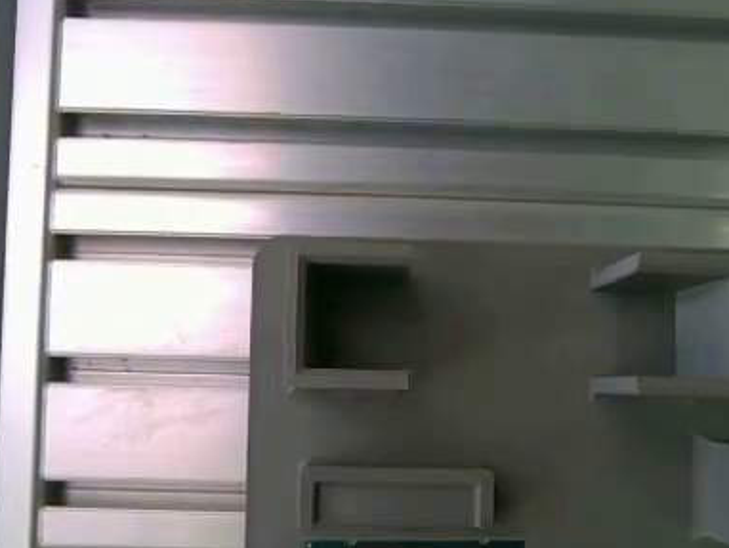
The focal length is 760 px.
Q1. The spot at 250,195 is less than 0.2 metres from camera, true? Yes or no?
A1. no

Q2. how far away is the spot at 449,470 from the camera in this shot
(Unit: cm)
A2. 22.3 centimetres

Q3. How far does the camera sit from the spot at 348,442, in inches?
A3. 9.2 inches

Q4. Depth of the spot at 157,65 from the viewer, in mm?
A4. 256 millimetres

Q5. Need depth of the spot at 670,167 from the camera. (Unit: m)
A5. 0.255 metres

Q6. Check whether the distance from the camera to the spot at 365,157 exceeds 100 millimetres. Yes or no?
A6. yes

